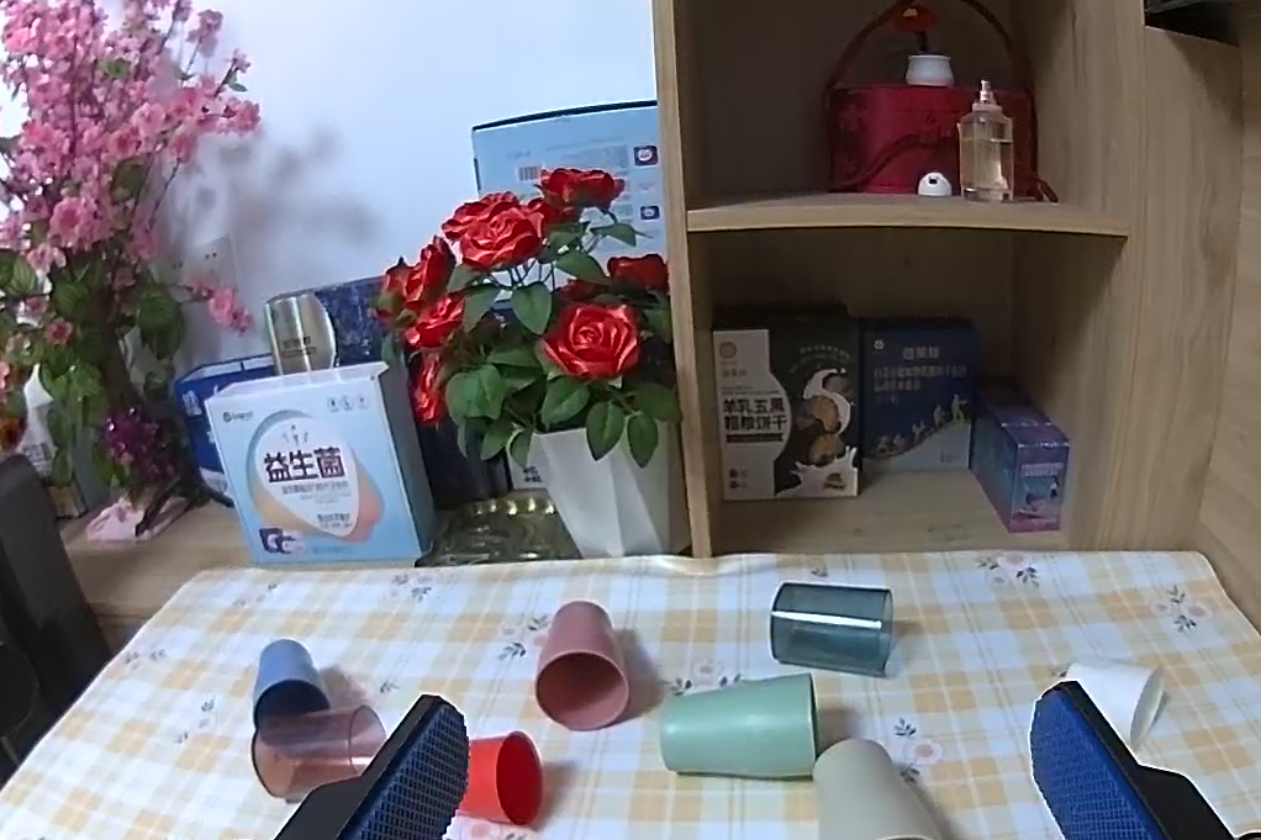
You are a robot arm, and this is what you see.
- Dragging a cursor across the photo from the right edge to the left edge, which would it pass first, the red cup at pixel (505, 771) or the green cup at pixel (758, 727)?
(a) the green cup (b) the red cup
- a
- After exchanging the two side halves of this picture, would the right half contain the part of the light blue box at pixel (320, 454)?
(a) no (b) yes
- b
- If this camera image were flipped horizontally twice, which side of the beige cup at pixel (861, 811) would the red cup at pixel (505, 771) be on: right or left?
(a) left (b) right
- a
